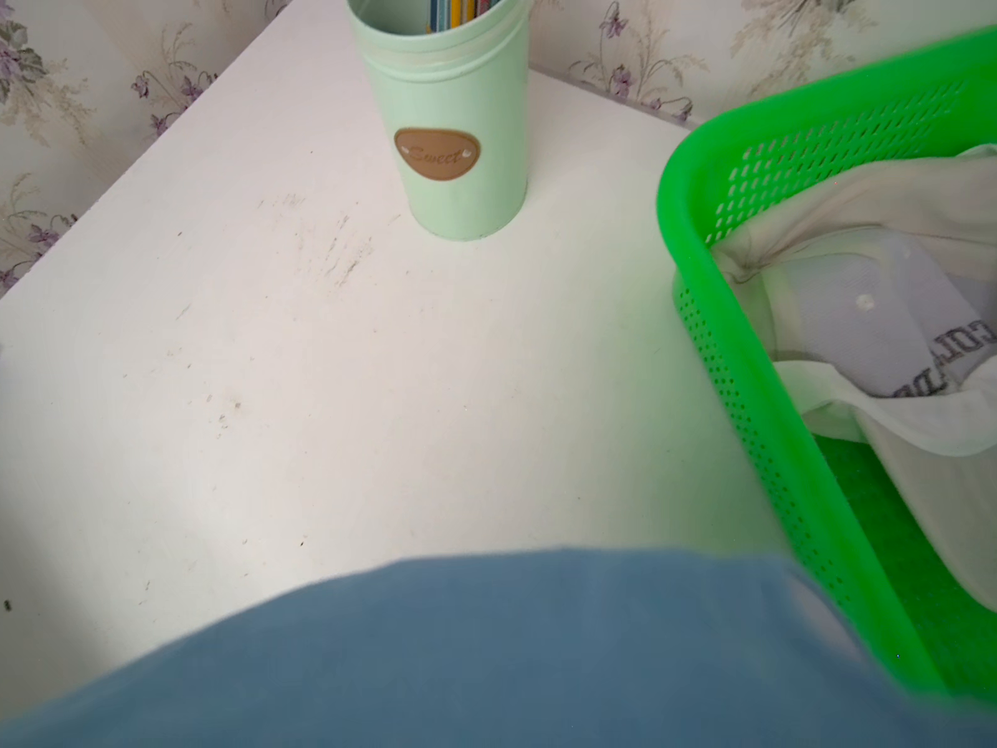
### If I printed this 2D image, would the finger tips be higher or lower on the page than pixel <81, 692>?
higher

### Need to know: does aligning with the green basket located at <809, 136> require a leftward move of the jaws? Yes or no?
no

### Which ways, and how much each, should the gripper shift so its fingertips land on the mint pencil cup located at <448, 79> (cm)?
left 0.1 centimetres; up 11.9 centimetres; forward 21.0 centimetres

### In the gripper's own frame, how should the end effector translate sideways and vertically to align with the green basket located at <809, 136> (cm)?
right 21.2 centimetres; up 9.3 centimetres

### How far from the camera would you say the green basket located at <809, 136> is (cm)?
approx. 24.6 centimetres

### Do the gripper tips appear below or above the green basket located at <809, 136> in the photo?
below

